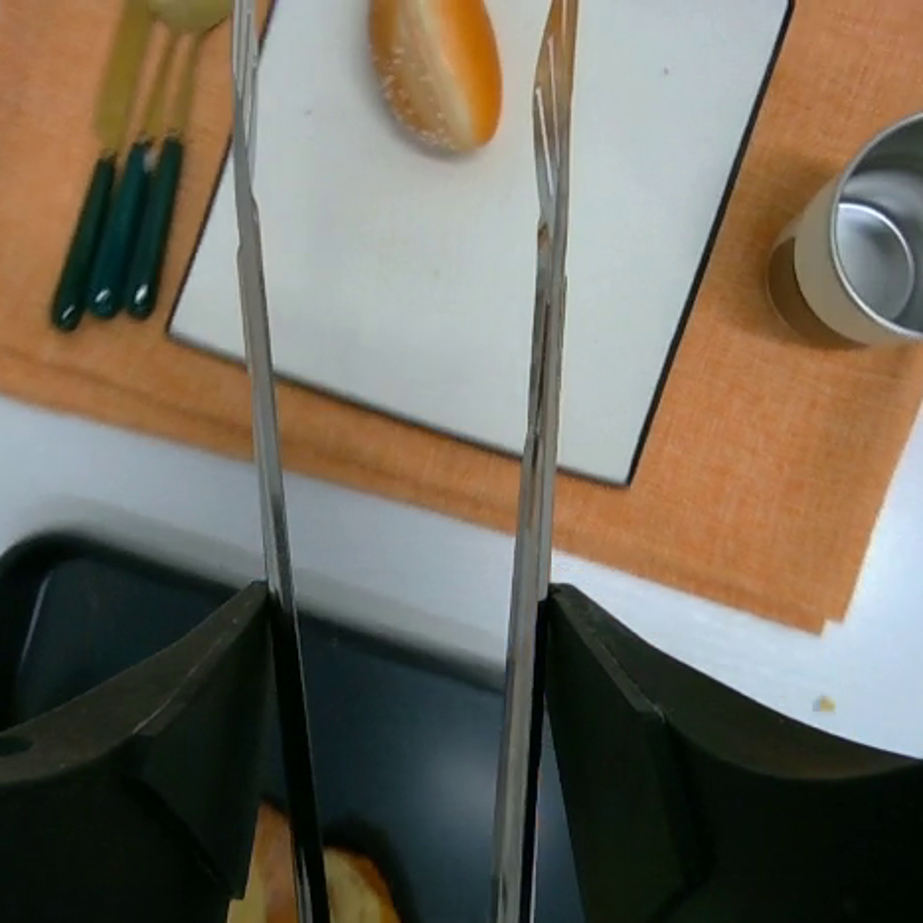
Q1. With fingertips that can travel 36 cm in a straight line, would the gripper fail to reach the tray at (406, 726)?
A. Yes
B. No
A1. B. No

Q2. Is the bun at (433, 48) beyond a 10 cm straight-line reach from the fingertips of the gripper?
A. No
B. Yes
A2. B. Yes

